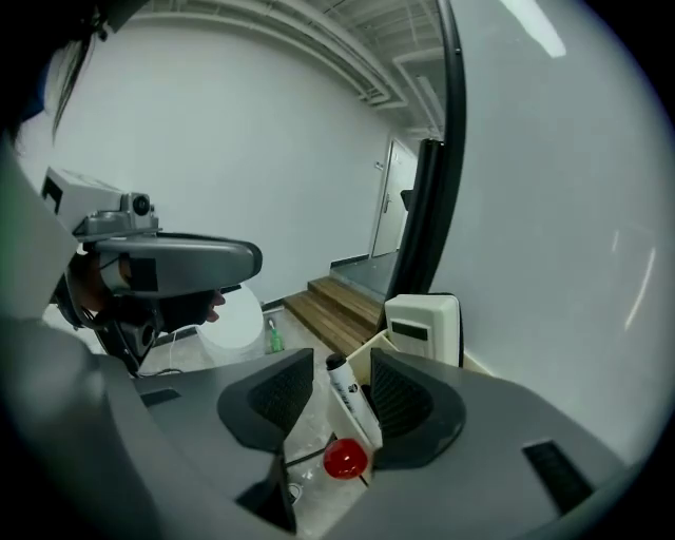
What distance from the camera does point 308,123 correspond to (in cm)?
116.9

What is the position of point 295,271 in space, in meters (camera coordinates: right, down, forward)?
(-0.462, 0.019, 1.715)

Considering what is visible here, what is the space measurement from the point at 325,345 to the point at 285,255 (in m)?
0.933

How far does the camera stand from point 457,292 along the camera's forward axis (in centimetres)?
11.8

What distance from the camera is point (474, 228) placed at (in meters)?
0.101

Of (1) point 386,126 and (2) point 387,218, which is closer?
(1) point 386,126

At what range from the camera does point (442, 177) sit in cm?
11.3

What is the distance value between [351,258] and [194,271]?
2304 millimetres

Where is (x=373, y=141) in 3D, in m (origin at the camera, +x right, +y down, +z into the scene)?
(0.491, -1.753, 1.811)

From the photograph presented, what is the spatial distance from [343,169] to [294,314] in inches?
66.71

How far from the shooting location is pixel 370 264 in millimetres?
2466

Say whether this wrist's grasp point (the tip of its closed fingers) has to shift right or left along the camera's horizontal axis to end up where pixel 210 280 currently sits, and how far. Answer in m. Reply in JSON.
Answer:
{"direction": "left", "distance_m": 0.065}

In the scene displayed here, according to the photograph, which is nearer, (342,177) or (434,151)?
(434,151)

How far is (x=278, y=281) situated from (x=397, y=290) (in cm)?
159.3

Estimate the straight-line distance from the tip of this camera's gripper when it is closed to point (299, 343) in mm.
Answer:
1348

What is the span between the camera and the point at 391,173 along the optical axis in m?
2.330

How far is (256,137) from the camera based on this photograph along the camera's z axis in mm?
950

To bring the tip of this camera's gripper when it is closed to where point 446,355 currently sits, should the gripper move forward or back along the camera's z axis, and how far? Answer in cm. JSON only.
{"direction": "back", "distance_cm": 2.0}

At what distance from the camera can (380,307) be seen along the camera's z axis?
1.565m

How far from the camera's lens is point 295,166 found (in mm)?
1279

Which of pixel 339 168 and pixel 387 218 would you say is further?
pixel 387 218

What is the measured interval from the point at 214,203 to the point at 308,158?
36.55 inches

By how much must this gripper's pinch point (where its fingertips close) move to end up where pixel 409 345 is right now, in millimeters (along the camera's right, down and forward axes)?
(63, 6, 4)

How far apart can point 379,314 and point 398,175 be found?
2.423 meters

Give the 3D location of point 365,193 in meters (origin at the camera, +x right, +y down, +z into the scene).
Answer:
(0.380, -1.057, 2.065)

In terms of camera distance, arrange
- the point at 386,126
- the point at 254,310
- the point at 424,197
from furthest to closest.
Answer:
1. the point at 386,126
2. the point at 254,310
3. the point at 424,197

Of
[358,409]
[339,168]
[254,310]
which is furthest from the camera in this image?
[339,168]
